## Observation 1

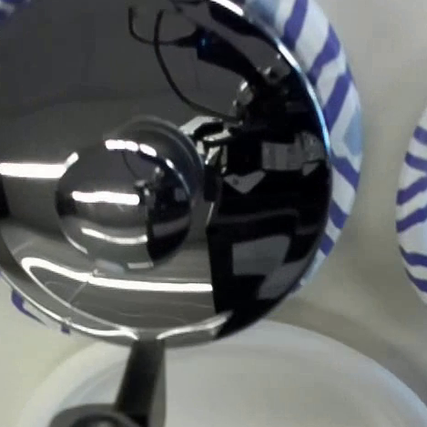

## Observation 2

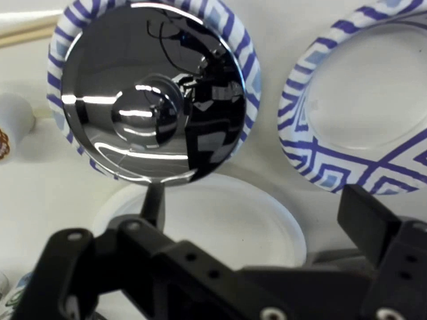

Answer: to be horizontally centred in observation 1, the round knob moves right.
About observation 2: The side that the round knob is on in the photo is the left.
